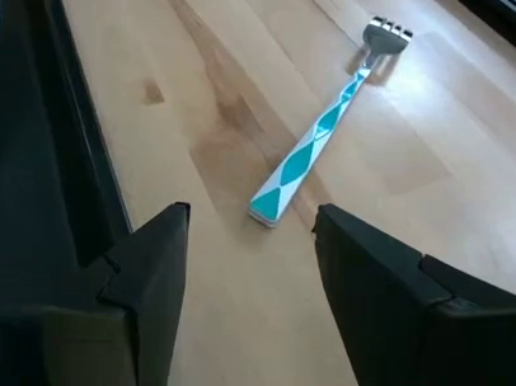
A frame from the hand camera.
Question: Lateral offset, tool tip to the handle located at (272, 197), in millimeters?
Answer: Something like 12mm to the right.

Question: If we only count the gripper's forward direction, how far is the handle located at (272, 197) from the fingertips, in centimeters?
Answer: 7.3cm.

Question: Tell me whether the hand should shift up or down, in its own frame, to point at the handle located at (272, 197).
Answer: Move down.

